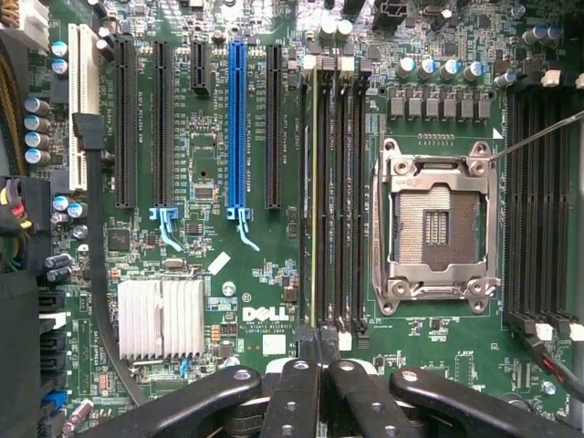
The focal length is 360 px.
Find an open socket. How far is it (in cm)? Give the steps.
Location: (438, 227)
Edge pixels: (434, 156), (435, 300)
Span in the image = √((435 − 434)² + (300 − 156)²) = 144 px
Actual span ≈ 8.4 cm
Depth = focal length × actual span ÷ span in the image = 360 × 8.4 ÷ 144 = 21.0 cm
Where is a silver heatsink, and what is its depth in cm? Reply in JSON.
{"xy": [159, 318], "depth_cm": 19.5}
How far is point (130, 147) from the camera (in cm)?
19.6
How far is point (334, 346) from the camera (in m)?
0.134
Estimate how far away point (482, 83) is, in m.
0.213
